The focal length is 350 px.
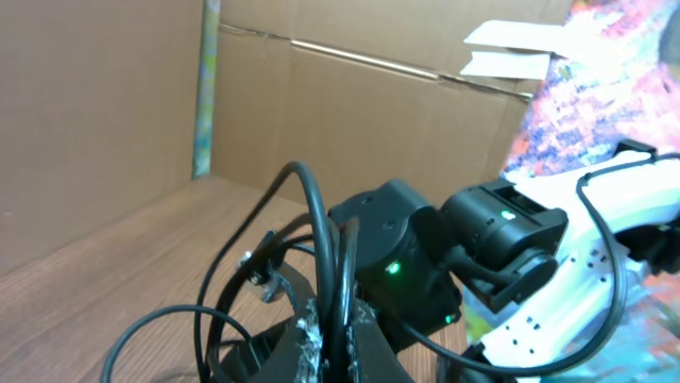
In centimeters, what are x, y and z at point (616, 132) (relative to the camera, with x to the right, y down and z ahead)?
(63.6, -13.7, 78.9)

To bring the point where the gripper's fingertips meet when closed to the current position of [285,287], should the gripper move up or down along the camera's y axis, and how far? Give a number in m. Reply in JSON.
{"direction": "down", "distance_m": 0.041}

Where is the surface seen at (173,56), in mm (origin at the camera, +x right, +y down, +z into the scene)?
(-396, -319, 810)

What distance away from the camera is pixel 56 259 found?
638 mm

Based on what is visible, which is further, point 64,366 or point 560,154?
point 560,154

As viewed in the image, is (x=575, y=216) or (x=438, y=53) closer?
(x=575, y=216)

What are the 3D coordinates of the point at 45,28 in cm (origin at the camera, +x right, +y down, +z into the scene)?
(-46.0, -25.5, 53.2)

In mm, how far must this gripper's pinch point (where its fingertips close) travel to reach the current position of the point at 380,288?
113

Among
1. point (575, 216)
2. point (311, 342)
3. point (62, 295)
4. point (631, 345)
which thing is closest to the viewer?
point (311, 342)

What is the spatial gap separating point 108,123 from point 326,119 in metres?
0.49

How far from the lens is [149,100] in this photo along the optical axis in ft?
2.55

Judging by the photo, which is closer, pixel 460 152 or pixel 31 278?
pixel 31 278

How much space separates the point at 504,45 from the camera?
76.3 cm

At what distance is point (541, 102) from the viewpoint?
0.81 metres

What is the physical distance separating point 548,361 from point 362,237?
0.33 m

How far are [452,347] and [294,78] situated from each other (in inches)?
28.46

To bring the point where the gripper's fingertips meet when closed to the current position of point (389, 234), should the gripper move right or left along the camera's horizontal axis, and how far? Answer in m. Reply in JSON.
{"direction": "right", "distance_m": 0.028}

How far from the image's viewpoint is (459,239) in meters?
0.26

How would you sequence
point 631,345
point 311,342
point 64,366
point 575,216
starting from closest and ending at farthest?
point 311,342
point 575,216
point 64,366
point 631,345

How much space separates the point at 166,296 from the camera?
24.11 inches

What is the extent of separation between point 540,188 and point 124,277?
0.68m

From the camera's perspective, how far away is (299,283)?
0.912ft

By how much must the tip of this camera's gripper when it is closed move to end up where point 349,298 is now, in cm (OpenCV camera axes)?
(0.3, -0.6, -0.7)

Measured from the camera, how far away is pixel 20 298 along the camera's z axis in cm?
54.6

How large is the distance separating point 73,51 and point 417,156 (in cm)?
74.0

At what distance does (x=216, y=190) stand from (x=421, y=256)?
0.89 metres

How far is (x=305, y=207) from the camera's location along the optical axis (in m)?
1.02
